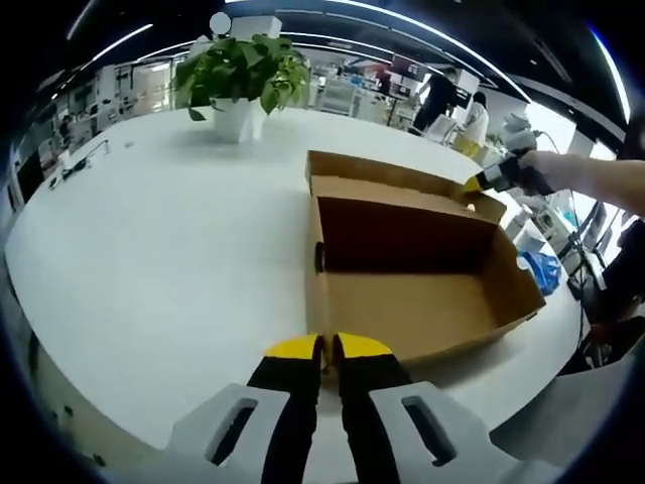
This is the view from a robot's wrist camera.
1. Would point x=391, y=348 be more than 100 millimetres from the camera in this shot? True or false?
true
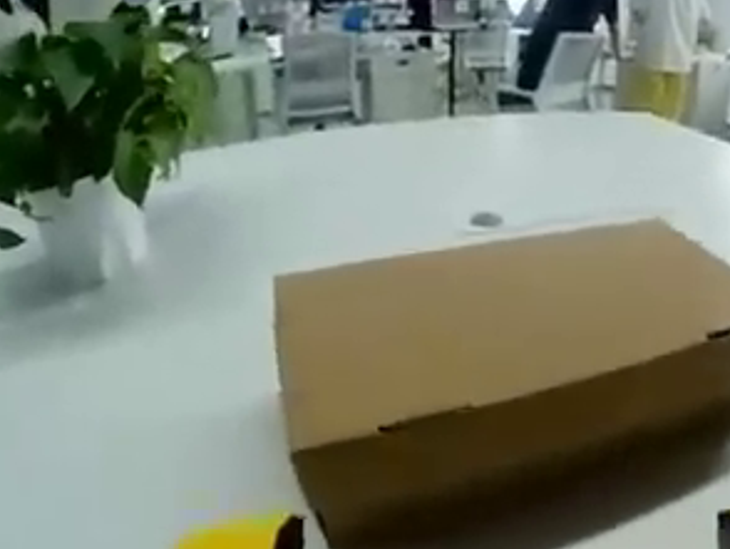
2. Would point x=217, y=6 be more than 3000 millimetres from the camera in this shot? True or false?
true
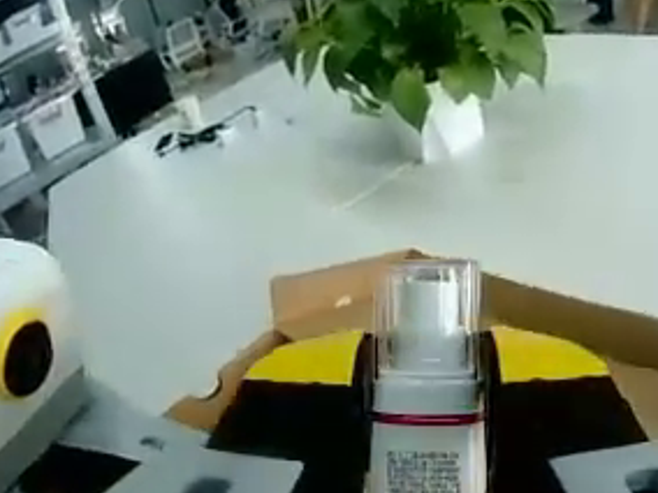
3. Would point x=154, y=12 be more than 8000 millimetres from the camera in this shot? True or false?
false
